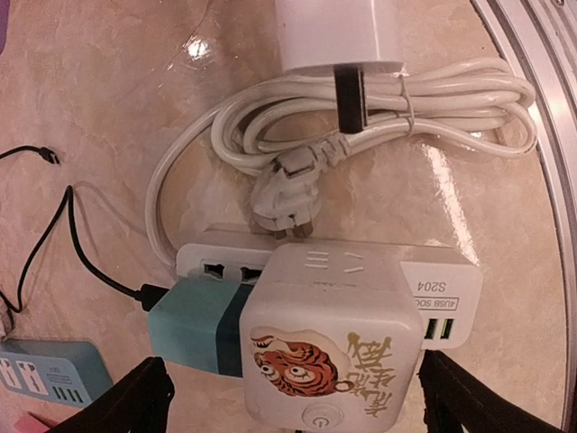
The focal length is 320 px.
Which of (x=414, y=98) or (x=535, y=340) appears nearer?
(x=414, y=98)

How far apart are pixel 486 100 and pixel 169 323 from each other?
0.176 m

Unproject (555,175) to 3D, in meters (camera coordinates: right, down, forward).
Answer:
(0.172, -0.027, 0.154)

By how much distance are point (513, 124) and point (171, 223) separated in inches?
8.62

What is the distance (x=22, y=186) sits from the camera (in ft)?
0.660

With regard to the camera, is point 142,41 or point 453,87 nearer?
point 453,87

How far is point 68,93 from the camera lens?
0.607 ft

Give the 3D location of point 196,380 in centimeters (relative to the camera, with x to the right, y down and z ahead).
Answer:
(-6.6, 11.7, 20.2)

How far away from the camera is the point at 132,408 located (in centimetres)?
6.9

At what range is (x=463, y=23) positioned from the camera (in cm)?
15.0

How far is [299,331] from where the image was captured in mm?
88

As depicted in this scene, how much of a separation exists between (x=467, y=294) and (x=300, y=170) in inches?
4.10

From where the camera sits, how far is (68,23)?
17.8 centimetres

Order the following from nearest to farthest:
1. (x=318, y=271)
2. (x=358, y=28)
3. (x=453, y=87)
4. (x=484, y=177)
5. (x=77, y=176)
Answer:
(x=358, y=28)
(x=318, y=271)
(x=453, y=87)
(x=484, y=177)
(x=77, y=176)

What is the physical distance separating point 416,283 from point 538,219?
10.3 centimetres

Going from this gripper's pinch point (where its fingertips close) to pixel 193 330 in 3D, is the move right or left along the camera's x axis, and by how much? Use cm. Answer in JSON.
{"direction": "left", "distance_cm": 3.9}

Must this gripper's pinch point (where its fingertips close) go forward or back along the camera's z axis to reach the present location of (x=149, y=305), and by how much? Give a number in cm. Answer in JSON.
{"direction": "forward", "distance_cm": 4.9}

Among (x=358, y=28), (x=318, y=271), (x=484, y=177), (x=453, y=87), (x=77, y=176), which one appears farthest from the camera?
(x=77, y=176)

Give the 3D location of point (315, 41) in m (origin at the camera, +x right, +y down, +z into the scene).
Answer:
(0.005, -0.035, 0.056)

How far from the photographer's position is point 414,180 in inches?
6.59

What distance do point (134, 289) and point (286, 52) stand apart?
0.629ft

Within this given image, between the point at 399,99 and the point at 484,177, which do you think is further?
the point at 484,177

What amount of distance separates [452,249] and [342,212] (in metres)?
0.069

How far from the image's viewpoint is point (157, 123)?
7.09 inches

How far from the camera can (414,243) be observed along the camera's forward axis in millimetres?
172

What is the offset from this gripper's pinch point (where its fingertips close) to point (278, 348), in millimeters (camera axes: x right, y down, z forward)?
(-5, -11, -4)

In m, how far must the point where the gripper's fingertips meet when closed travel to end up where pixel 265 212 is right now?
0.075
